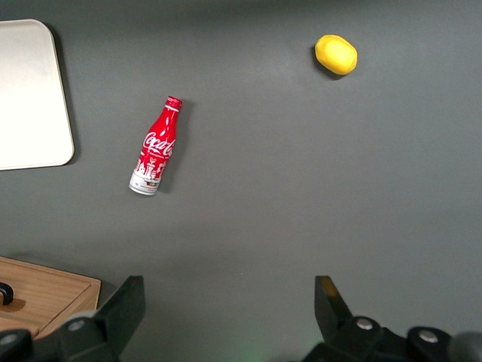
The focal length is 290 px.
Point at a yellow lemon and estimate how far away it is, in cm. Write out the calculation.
Pixel: (335, 54)
Endpoints: (318, 40), (354, 68)
Span in pixels = √((354 − 318)² + (68 − 40)²) = 46 px
Physical span ≈ 8.5 cm
Distance = focal length × physical span ÷ span in pixels = 290 × 8.5 ÷ 46 = 53.6 cm
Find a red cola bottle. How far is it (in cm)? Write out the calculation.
Pixel: (155, 157)
Endpoints: (141, 193), (175, 98)
Span in pixels = √((175 − 141)² + (193 − 98)²) = 101 px
Physical span ≈ 19.5 cm
Distance = focal length × physical span ÷ span in pixels = 290 × 19.5 ÷ 101 = 56.0 cm
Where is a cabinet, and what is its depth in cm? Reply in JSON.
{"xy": [46, 299], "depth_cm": 53.7}
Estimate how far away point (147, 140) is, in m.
0.540
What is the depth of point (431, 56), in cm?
55.8
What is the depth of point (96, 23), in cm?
53.5
